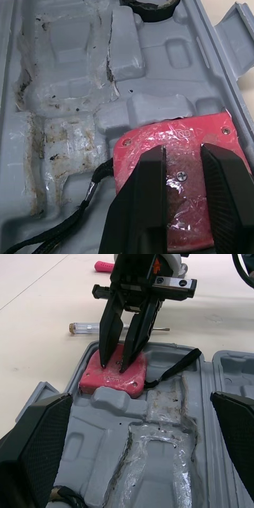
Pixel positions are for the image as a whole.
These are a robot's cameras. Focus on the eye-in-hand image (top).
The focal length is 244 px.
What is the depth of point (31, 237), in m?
0.102
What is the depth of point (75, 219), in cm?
10.4
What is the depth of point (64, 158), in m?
0.119
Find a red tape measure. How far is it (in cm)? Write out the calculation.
Position in the image: (193, 138)
Endpoints: (173, 119), (194, 249)
Apparent size = sqrt((194 - 173)^2 + (249 - 119)^2) = 132 px
Actual size: about 5.4 cm
Depth = focal length * actual size / apparent size = 244 * 5.4 / 132 = 10.0 cm
